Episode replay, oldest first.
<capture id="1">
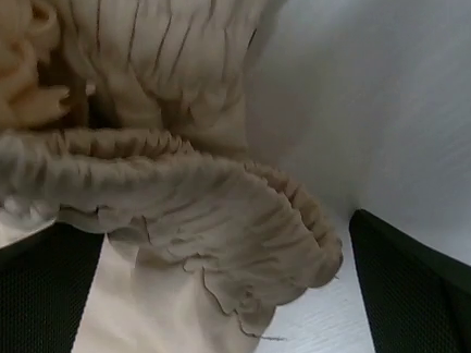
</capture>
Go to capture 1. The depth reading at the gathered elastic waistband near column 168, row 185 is 4 inches.
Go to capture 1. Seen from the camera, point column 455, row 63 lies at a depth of 4 inches.
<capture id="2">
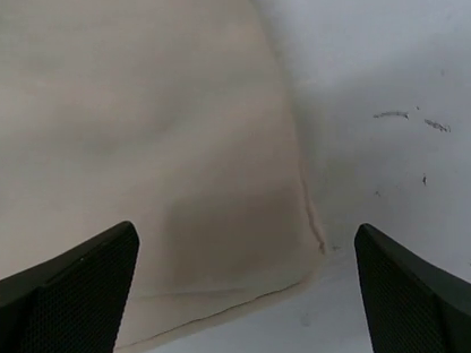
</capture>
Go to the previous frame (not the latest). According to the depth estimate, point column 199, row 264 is 5 inches from the camera.
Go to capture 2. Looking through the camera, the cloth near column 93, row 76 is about 8 inches away.
